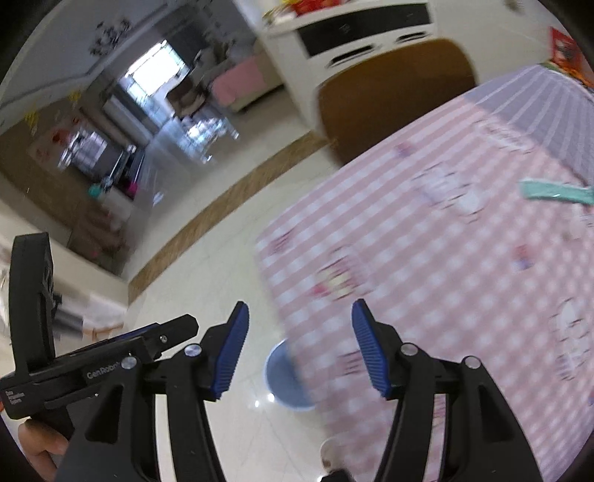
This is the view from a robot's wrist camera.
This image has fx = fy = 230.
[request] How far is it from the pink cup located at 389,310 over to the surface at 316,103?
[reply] I can't tell, because I don't see any pink cup.
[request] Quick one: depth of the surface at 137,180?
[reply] 3.014m
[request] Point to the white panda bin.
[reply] I don't see a white panda bin.
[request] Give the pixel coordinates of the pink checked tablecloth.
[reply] 427,241
